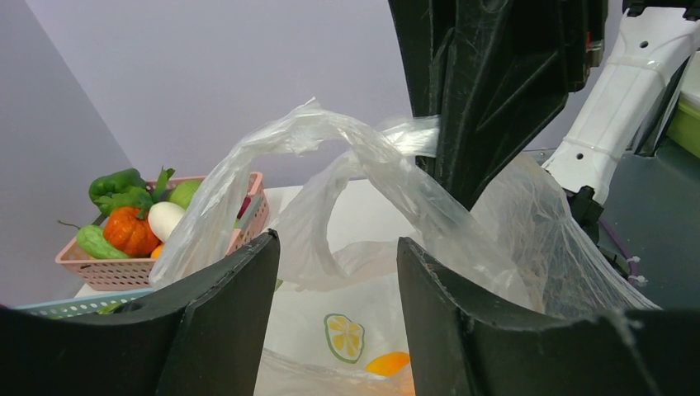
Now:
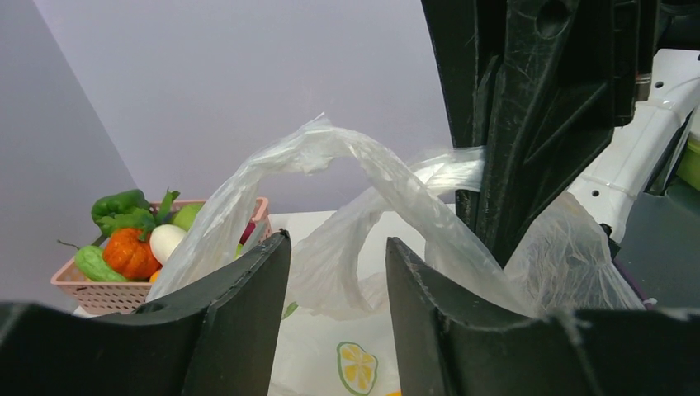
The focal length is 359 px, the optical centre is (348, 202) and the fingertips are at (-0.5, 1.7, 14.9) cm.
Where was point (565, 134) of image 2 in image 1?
[522, 101]
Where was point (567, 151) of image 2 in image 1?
[528, 115]
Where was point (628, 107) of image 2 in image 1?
[580, 74]
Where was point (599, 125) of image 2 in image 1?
[556, 91]
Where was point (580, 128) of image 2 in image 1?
[538, 94]
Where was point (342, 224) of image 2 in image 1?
[312, 194]
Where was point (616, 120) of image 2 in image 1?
[569, 85]
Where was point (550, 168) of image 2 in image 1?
[508, 133]
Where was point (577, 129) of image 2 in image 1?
[535, 95]
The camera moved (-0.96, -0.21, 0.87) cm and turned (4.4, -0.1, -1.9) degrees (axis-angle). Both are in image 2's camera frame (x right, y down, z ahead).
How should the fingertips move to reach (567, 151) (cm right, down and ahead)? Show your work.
Same point in image 1: (528, 115)
Lens distortion: small
With the camera's turn undone = (528, 115) rotated by (-4.4, 0.1, 1.9) degrees = (528, 150)
Parallax in x = 528 - 567 = -39 px
Pixels from centre = 528 - 348 = 180 px
Depth = (focal length * move right - pixels from centre * move ahead) / parallax = (359 * (-0.96) - 180 * 0.87) / (-39) = (-344.64 - 156.6) / (-39) = -501.24 / (-39) = 12.9 cm
Right of the camera = (x - centre x) * depth / focal length = (567 - 348) * 12.9 / 359 = 7.9 cm
Down from the camera = (y - centre y) * depth / focal length = (151 - 202) * 12.9 / 359 = -1.8 cm
Offset = (right, down, depth) - fingertips = (7.9, -1.8, 12.9) - (-0.5, 1.7, 14.9) = (8.4, -3.5, -2.0) cm
Would closing now pinch that exact spot? no
